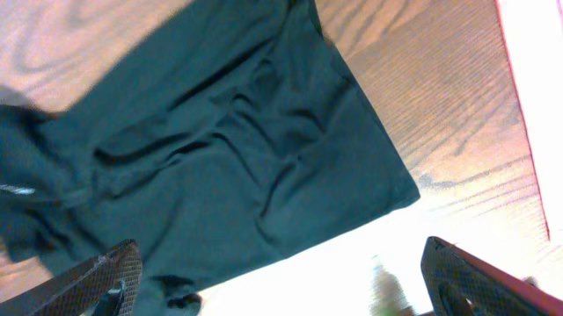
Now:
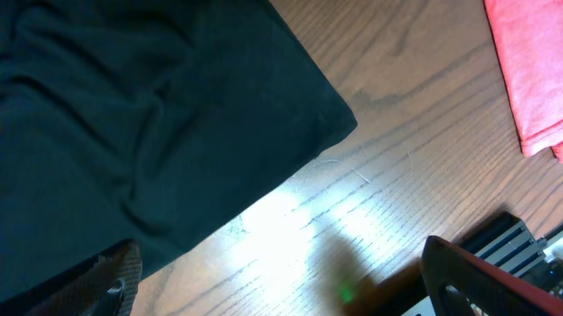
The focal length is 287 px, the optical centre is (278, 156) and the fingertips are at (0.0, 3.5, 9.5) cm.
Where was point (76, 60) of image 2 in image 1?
[253, 130]
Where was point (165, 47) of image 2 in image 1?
[308, 131]
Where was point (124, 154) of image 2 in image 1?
[264, 188]
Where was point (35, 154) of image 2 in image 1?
[211, 178]
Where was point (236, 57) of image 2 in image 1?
[348, 141]
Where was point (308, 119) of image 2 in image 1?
[386, 188]
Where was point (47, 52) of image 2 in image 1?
[239, 123]
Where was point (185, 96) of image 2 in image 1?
[311, 160]
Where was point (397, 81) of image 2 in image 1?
[453, 172]
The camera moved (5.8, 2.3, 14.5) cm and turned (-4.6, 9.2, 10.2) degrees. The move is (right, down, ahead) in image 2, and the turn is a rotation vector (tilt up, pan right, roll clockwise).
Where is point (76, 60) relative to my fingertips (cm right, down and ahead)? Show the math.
Same point in image 1: (253, 130)
Lens distortion: small
Without the rotation = (253, 130) rotated by (4.6, -9.2, -10.2) degrees = (199, 115)
Disparity in x = 199 - 76 = 123 px
Pixels from centre = 199 - 278 = -79 px
Depth = (focal length * move right - pixels from centre * move ahead) / disparity = (287 * 5.8 - (-79) * 14.5) / 123 = (1664.6 - (-1145.5)) / 123 = 2810.1 / 123 = 22.8 cm
Right of the camera: about -16.3 cm
Down from the camera: about -7.8 cm
Offset = (right, down, depth) - fingertips = (-16.3, -7.8, 22.8) - (0.0, 3.5, 9.5) = (-16.3, -11.3, 13.3) cm
Between the fingers? no
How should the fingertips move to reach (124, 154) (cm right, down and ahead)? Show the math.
Same point in image 1: (264, 188)
Lens distortion: small
Without the rotation = (264, 188) rotated by (4.6, -9.2, -10.2) degrees = (221, 171)
Disparity in x = 221 - 124 = 97 px
Pixels from centre = 221 - 278 = -57 px
Depth = (focal length * move right - pixels from centre * move ahead) / disparity = (287 * 5.8 - (-57) * 14.5) / 97 = (1664.6 - (-826.5)) / 97 = 2491.1 / 97 = 25.7 cm
Right of the camera: about -14.0 cm
Down from the camera: about -0.2 cm
Offset = (right, down, depth) - fingertips = (-14.0, -0.2, 25.7) - (0.0, 3.5, 9.5) = (-14.0, -3.7, 16.2) cm
Between the fingers? no
